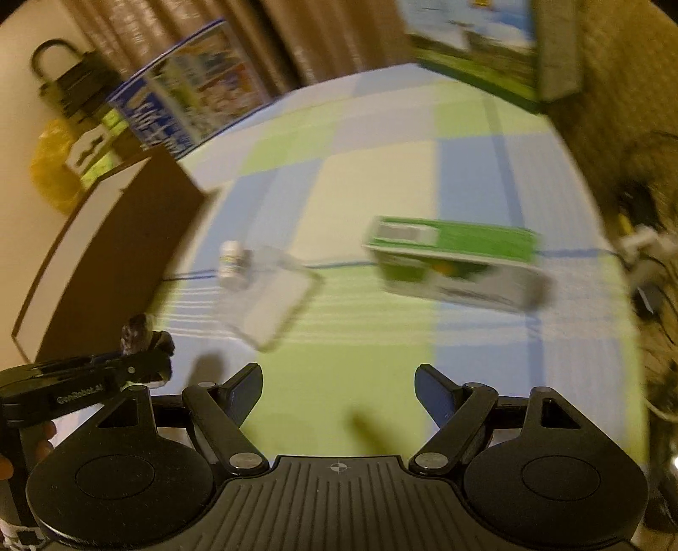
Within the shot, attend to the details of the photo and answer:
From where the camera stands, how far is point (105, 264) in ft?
0.972

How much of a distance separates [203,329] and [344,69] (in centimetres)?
65.0

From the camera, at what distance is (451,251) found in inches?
7.54

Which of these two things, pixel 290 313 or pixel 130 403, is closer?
pixel 130 403

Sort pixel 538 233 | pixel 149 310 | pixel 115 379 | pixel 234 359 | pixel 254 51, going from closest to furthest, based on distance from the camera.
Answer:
1. pixel 115 379
2. pixel 538 233
3. pixel 234 359
4. pixel 149 310
5. pixel 254 51

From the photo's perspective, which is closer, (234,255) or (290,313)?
(290,313)

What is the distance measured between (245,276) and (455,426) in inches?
11.17

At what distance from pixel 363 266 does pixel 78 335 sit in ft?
1.061

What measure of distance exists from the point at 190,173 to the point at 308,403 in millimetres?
502

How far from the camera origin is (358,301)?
262 millimetres

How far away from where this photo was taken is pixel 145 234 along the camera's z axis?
34.9 cm

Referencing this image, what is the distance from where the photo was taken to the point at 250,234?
358 millimetres

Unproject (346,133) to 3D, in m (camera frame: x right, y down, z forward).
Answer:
(0.010, -0.219, 0.399)

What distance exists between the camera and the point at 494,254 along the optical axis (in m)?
0.178

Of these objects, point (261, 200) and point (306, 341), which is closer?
point (306, 341)

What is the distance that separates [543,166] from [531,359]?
20.6 cm

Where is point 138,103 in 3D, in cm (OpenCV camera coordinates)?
(-39.3, -37.0, 44.5)

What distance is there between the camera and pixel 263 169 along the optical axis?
425 mm

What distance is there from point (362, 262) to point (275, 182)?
19.5 centimetres

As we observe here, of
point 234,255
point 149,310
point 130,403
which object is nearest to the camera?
point 130,403

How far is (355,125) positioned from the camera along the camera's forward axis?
15.88 inches

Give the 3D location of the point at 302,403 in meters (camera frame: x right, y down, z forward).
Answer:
(-0.028, 0.085, 0.231)

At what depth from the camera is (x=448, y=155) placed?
0.311 m
